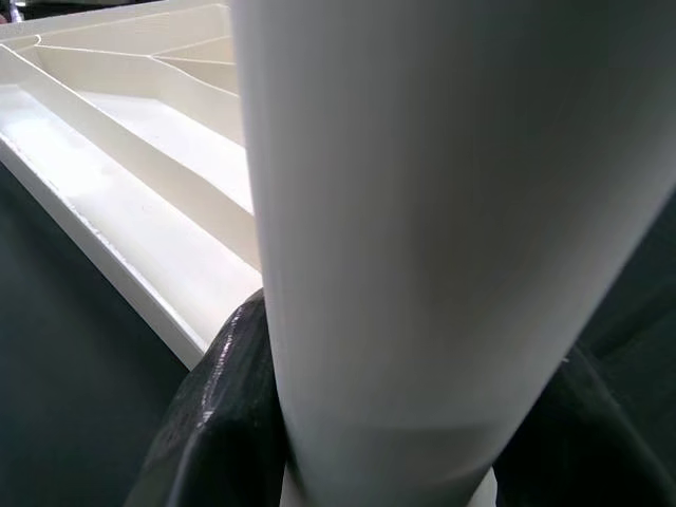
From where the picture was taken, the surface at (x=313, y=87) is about 4.5 cm away.
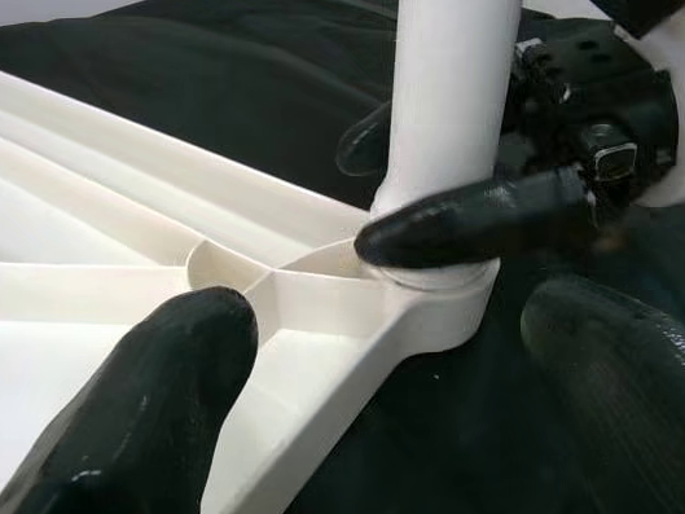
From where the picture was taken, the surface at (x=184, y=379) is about 7.0 cm away.
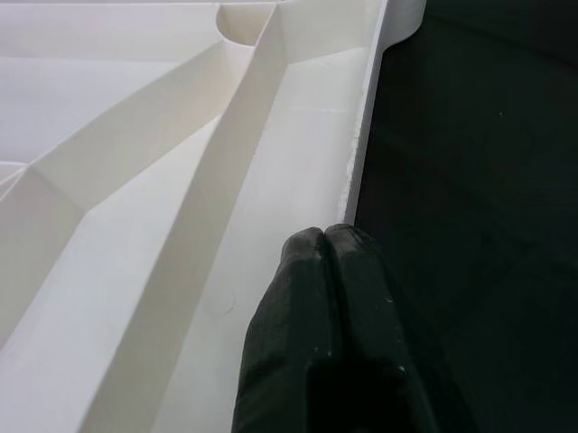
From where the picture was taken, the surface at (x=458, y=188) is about 18.8 cm away.
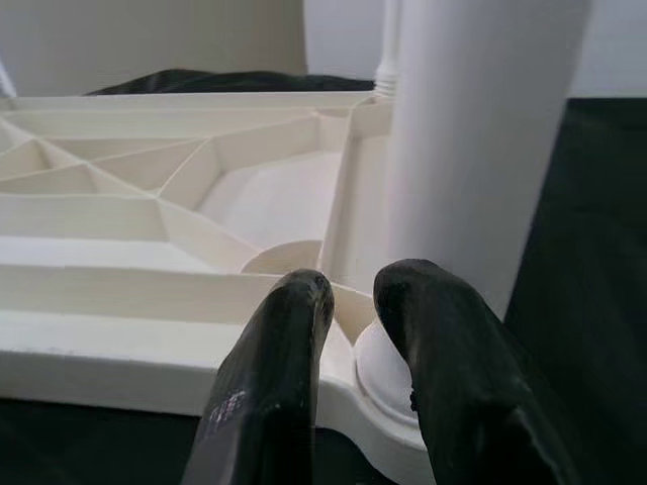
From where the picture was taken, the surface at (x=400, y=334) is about 8.6 cm away.
